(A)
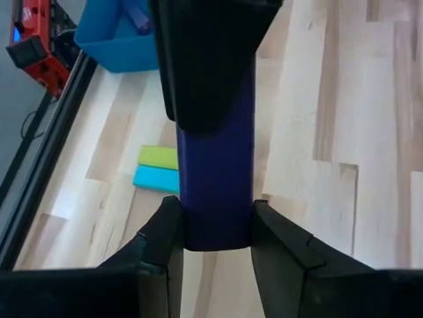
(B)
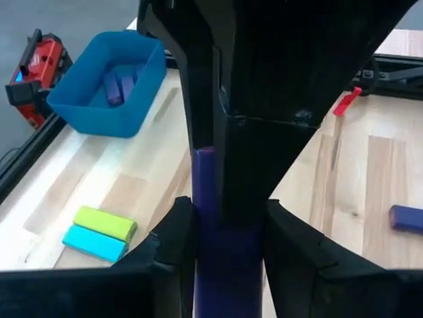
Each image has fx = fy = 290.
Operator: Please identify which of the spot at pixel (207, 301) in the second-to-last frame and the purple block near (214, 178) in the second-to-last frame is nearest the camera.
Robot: purple block near (214, 178) in the second-to-last frame
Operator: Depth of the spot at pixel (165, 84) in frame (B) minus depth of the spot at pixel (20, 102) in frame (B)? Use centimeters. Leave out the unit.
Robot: -84.7
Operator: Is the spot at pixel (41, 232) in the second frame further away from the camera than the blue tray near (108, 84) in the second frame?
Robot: no
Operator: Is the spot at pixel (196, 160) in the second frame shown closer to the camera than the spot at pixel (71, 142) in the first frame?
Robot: yes
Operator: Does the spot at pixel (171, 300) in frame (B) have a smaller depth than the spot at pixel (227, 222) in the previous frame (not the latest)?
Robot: yes
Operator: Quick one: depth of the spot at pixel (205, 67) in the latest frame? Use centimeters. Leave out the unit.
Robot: 10.6
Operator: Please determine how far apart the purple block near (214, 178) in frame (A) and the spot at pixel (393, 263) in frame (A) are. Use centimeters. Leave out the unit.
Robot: 23.9
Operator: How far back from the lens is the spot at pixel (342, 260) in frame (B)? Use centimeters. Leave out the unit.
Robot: 6.2
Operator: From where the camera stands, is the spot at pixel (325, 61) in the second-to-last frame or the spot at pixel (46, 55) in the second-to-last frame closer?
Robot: spot at pixel (325, 61) in the second-to-last frame
